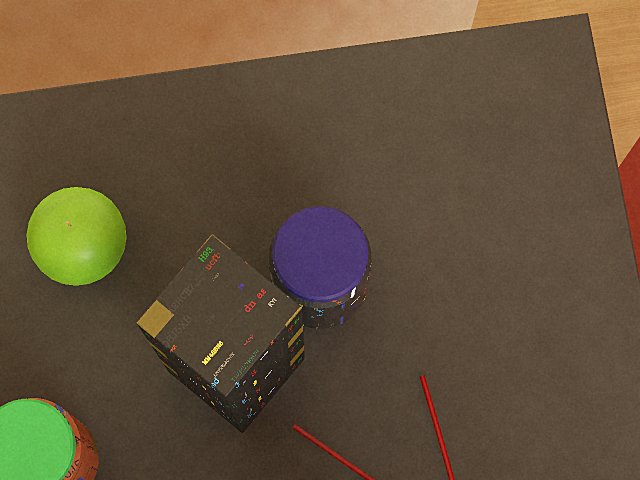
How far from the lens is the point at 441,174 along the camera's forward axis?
1.295m

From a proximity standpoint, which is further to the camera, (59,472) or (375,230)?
(375,230)

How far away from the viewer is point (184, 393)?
1255 millimetres

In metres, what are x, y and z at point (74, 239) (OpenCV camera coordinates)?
(-0.188, 0.000, 1.210)

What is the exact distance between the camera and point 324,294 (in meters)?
1.154

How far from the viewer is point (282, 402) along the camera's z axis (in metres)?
1.253

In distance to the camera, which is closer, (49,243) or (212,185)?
(49,243)

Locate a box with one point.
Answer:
(226, 333)

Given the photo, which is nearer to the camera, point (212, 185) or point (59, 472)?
point (59, 472)

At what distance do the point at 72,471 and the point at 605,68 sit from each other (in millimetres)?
1335

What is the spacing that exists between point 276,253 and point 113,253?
0.145 meters

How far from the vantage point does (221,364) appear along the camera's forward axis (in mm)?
1026

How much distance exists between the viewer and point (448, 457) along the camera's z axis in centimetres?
124.1

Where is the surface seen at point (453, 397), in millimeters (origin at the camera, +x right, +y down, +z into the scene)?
(106, 125, 1254)

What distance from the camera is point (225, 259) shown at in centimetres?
104.2

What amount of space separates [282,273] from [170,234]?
160 mm

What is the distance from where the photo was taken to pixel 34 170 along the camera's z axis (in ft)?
4.249

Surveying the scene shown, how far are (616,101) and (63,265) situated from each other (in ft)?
4.034
